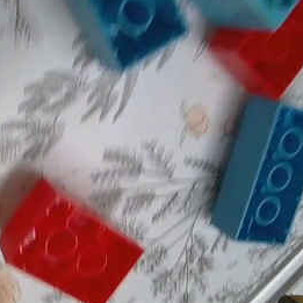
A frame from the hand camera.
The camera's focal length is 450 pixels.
How big is the red brick located at (69,243) along its longest side, in centimeters? Round it. Tell me briefly. Measured along its longest side, the red brick located at (69,243) is about 5 cm.
How broad is the red brick located at (69,243), in centimeters? Round it. Tell me briefly. The red brick located at (69,243) has a width of 3 cm.
